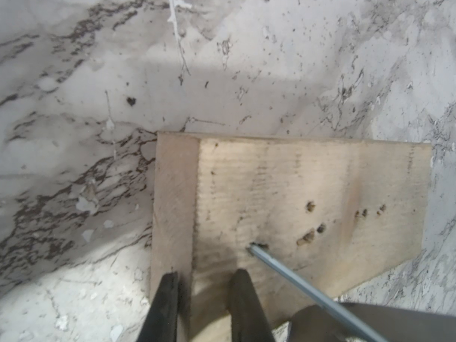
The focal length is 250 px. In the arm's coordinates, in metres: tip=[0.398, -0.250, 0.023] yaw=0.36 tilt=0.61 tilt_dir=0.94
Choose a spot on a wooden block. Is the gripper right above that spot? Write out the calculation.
Wooden block: at (325, 198)
Spot straight below the gripper: (195, 282)
Error right in the image ≈ 0.053 m
Error up in the image ≈ 0.026 m
Image right, in the arm's axes = (cos(yaw), sin(yaw)) = (cos(0.36), sin(0.36)) = (0.936, 0.352)
Image up, in the arm's axes = (-sin(yaw), cos(yaw)) = (-0.352, 0.936)
Move = error right × image right + error up × image up = 0.053 × (0.936, 0.352) + 0.026 × (-0.352, 0.936) = (0.040, 0.043) m
New position = tip + move = (0.398, -0.250) + (0.040, 0.043) = (0.438, -0.207) m
Distance to move = √(0.040² + 0.043²) = 0.059 m
Lined up (within 0.02 m)? 0.059 ≥ 0.02, so no
